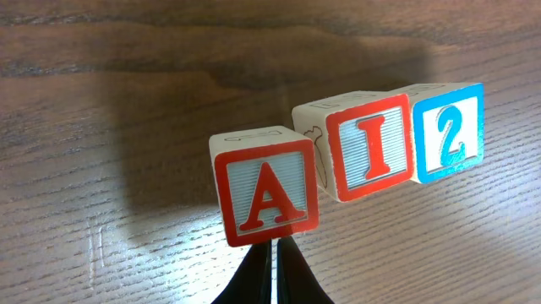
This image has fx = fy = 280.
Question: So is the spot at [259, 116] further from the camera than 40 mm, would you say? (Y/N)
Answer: Y

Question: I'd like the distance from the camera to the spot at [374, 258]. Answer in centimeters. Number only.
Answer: 13.8

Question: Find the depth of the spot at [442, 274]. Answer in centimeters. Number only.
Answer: 15.3

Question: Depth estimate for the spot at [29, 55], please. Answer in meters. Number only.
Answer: 0.083

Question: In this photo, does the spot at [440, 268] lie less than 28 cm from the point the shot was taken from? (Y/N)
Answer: Y

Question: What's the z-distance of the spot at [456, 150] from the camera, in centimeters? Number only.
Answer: 9.7

